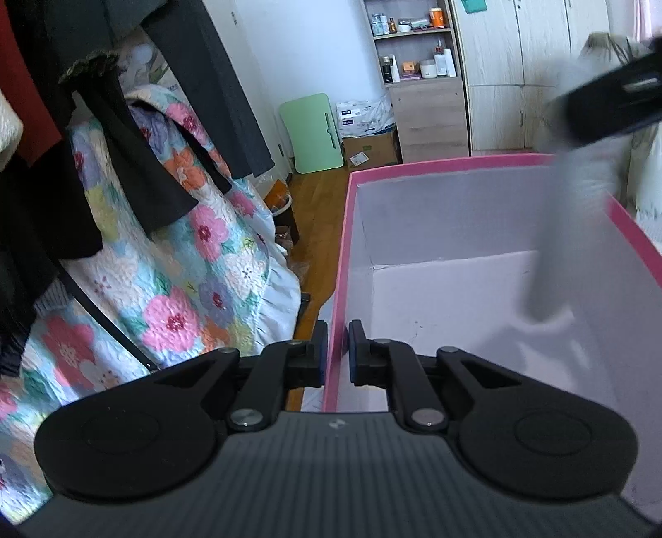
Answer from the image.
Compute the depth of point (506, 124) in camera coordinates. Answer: Approx. 1.591 metres.
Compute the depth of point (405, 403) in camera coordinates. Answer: Approx. 0.064 metres.
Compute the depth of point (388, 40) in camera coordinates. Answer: Approx. 1.587 metres.
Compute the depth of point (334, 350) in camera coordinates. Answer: Approx. 0.138 metres.
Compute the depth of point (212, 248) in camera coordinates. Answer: Approx. 0.896 metres.
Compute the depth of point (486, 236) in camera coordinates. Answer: Approx. 0.277 metres.
